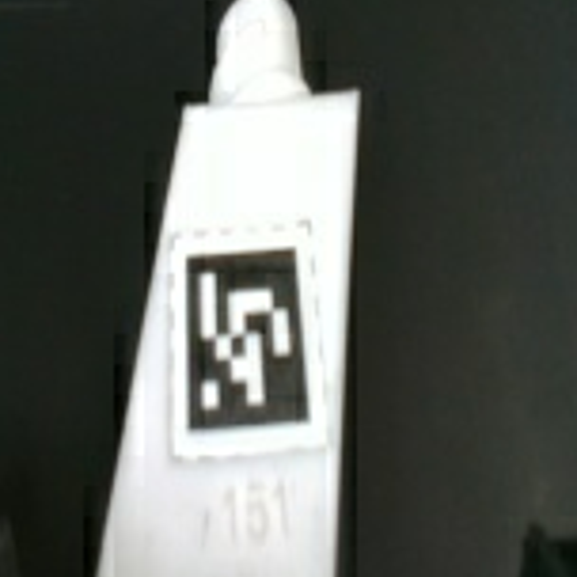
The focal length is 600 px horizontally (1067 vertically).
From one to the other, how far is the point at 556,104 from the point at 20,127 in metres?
0.148

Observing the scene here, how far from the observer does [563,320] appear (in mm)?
151

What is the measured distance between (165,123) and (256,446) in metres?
0.084

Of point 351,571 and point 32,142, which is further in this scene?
point 32,142

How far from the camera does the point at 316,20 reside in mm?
179

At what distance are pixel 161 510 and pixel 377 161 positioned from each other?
9.4 centimetres

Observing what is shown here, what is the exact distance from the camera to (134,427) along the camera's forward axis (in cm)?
9.3

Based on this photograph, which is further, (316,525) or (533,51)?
(533,51)

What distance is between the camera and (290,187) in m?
0.111

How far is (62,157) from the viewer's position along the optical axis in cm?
15.6

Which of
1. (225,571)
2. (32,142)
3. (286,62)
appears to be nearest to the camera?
(225,571)

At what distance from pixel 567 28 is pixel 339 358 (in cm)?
12.4

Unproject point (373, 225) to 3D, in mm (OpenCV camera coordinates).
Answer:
(22, -9, 156)

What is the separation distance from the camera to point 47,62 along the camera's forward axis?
166 mm

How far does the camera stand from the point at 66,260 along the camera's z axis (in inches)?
5.72

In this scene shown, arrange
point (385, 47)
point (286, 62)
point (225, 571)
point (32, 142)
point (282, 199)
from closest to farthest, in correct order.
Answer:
1. point (225, 571)
2. point (282, 199)
3. point (286, 62)
4. point (32, 142)
5. point (385, 47)

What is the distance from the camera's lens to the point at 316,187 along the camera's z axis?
11.1 centimetres

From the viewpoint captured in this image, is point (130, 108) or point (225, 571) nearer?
point (225, 571)

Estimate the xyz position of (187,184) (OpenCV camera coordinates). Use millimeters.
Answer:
(-19, -11, 110)

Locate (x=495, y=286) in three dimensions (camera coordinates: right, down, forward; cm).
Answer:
(5.1, 0.0, 15.3)

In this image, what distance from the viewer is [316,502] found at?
91 millimetres

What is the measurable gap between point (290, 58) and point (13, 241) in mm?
74

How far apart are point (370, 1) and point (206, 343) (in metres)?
0.108
